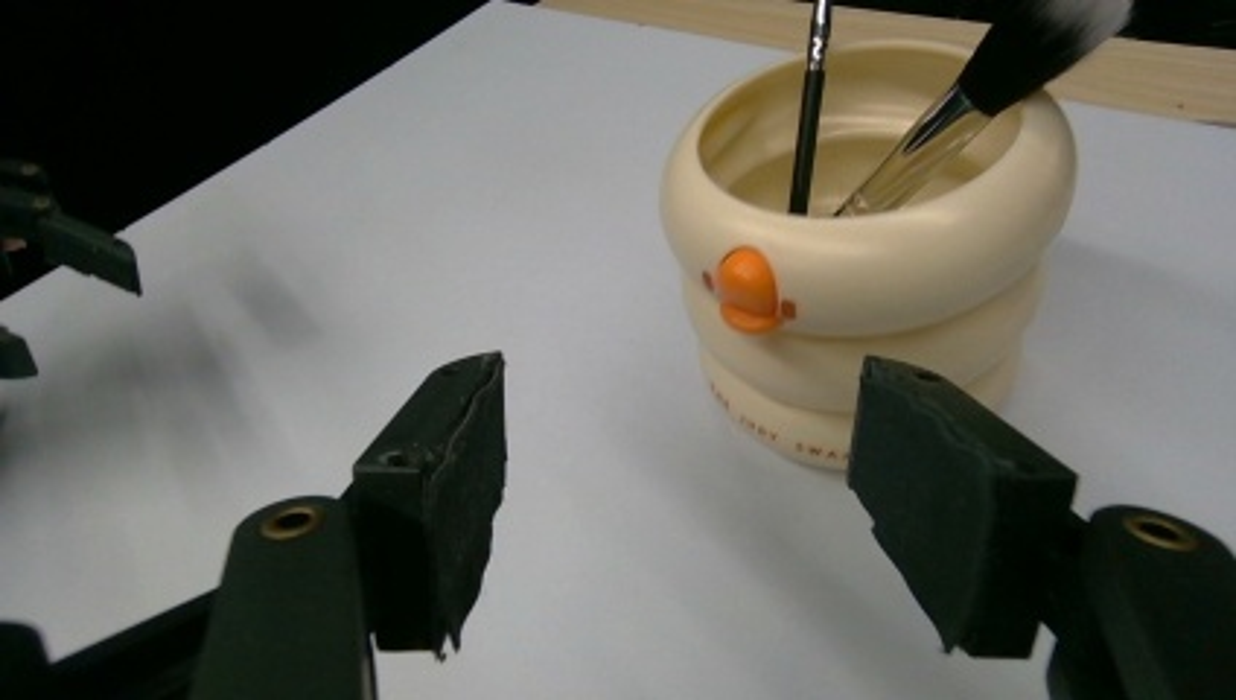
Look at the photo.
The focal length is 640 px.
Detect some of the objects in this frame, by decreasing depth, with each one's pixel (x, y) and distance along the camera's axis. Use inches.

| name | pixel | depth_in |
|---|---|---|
| black makeup brush | [800, 208] | 7.7 |
| cream duck cup | [785, 310] | 5.9 |
| black makeup brush | [1033, 42] | 5.3 |

